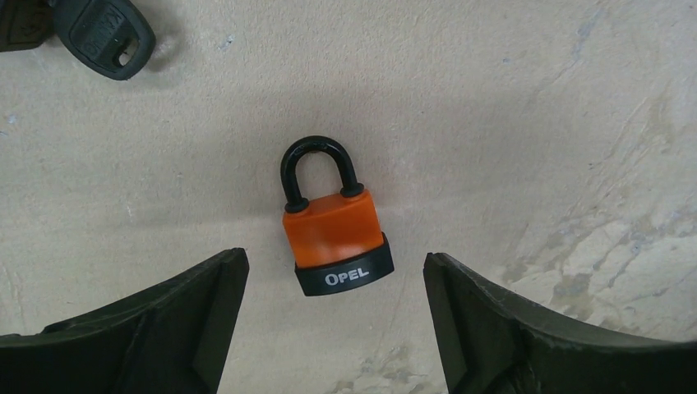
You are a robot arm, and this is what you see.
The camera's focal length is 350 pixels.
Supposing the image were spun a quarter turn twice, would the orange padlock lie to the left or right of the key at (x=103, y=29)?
left
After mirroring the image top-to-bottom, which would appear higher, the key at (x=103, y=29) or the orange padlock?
the orange padlock
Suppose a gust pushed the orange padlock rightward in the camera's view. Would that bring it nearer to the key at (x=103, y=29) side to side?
no
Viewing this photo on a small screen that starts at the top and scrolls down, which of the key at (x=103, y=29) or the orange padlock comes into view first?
the key
